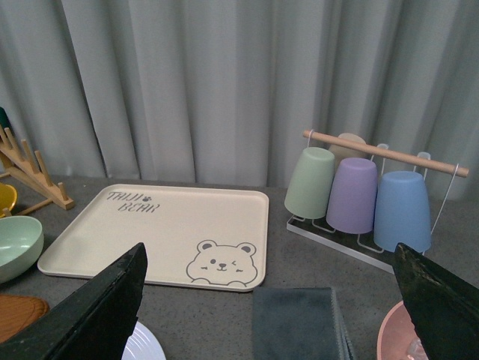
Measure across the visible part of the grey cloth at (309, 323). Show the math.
Actual span ~ 11.9 cm
Edge pixels: (252, 323), (344, 323)
Span in pixels = 344 - 252 = 92 px
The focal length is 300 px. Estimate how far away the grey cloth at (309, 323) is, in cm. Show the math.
Depth = focal length * actual span / span in pixels = 300 * 11.9 / 92 = 38.8 cm
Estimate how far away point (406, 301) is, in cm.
9.2
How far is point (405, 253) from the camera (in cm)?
9.4
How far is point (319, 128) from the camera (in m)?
0.652
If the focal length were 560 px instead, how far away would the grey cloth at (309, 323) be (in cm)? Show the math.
Depth = focal length * actual span / span in pixels = 560 * 11.9 / 92 = 72.4 cm
